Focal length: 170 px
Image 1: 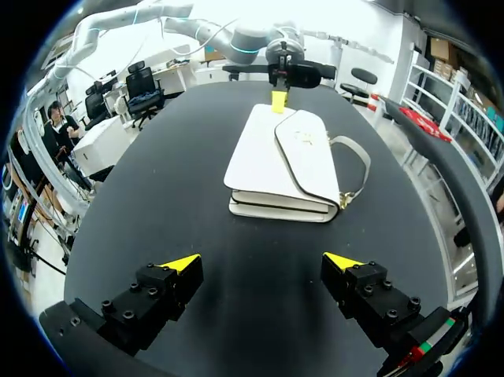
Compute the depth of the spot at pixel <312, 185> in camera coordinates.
approximately 166 millimetres
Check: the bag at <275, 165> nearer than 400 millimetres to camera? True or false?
true
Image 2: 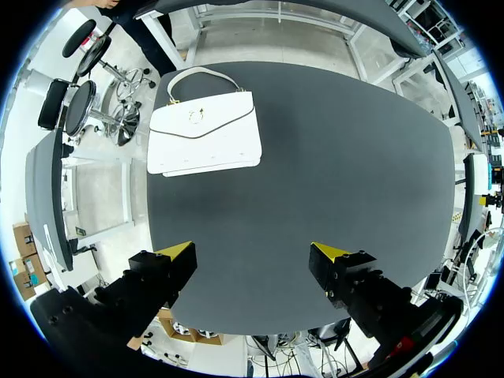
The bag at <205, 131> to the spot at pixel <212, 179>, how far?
approximately 102 millimetres
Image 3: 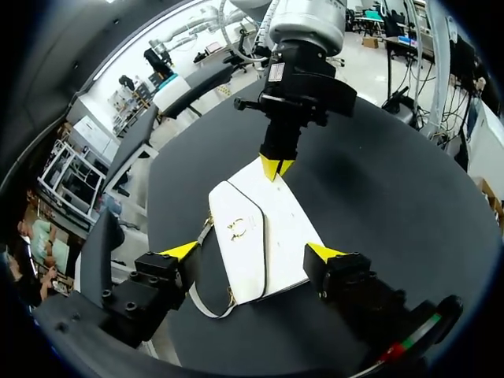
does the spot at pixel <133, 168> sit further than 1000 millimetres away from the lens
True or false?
true
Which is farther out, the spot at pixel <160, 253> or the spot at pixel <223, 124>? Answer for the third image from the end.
the spot at pixel <223, 124>
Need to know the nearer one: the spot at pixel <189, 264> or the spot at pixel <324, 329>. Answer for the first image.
the spot at pixel <189, 264>
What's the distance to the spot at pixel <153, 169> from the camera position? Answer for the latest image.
approximately 615 millimetres
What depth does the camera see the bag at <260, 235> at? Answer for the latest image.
approximately 213 millimetres
